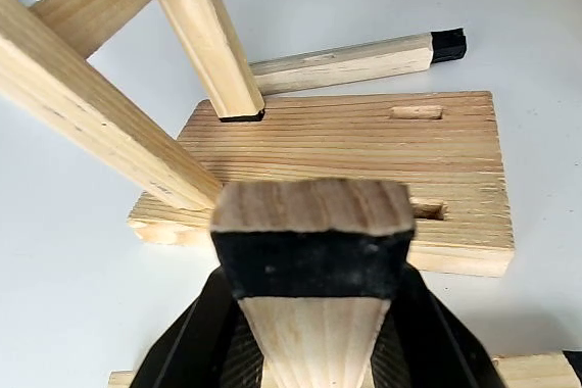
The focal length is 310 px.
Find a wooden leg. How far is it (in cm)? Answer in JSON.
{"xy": [192, 4], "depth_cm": 19.0}
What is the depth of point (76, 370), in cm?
16.2
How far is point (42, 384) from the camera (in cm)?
16.0
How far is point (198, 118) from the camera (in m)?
0.238
